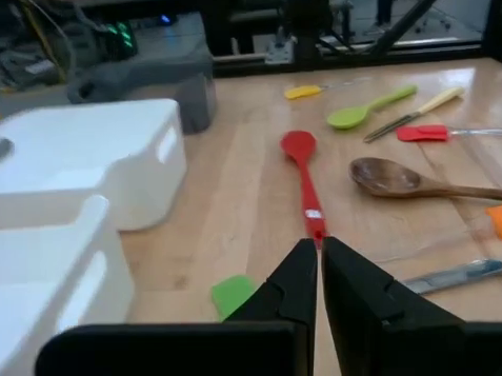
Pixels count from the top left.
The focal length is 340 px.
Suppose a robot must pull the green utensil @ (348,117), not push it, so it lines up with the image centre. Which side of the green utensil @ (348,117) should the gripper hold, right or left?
Left
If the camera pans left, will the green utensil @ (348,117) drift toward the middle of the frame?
No
